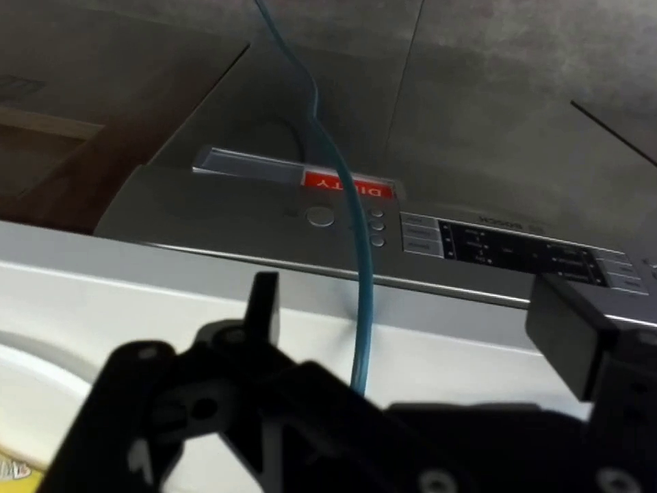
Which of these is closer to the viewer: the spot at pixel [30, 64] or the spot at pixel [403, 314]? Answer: The spot at pixel [403, 314]
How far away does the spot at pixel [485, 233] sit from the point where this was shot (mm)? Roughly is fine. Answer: 384 millimeters
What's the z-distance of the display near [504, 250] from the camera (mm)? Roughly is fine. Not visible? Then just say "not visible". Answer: 372 millimeters
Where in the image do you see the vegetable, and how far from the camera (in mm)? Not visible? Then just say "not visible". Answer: not visible
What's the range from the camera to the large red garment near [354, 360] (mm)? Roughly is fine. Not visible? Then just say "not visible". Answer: not visible
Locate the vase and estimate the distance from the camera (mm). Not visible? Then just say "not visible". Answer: not visible
